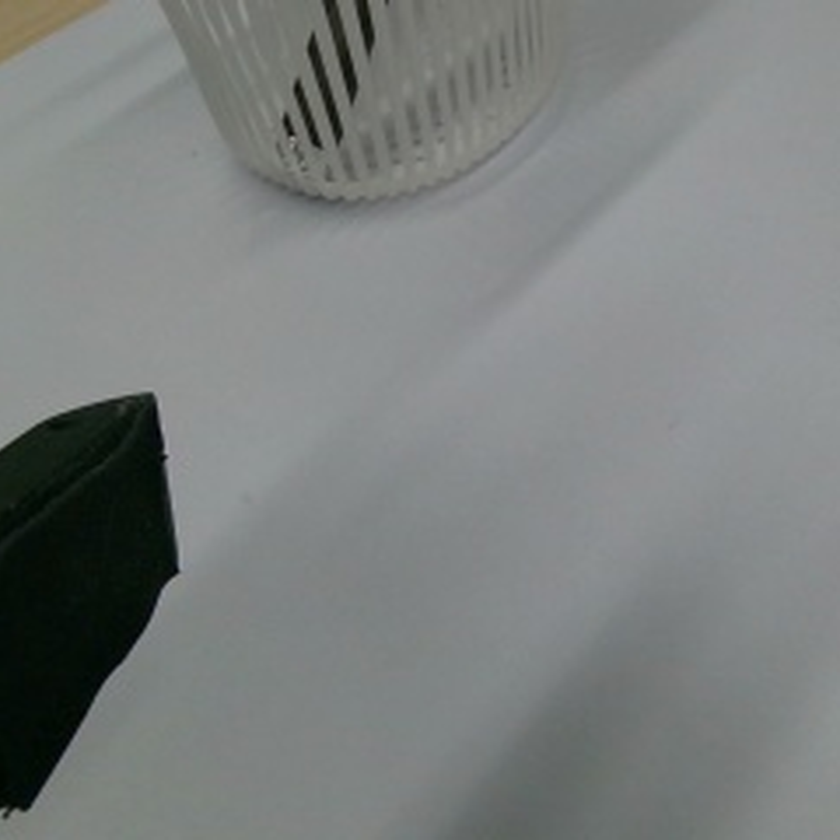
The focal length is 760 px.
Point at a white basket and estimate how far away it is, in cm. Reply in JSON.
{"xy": [365, 92], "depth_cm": 20.5}
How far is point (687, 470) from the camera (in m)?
0.190
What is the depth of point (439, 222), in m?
0.238
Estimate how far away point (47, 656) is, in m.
0.069
